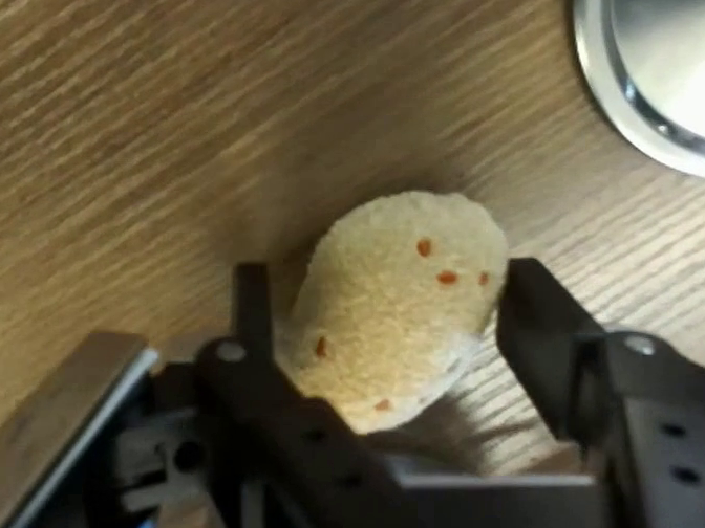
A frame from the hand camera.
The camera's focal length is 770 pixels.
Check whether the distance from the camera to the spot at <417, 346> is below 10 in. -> Yes
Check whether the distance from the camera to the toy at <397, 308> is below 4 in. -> No
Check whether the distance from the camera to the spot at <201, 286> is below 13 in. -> Yes
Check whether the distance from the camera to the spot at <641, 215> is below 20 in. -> Yes
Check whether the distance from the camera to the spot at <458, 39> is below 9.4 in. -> Yes
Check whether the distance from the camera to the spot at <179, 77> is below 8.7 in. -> Yes
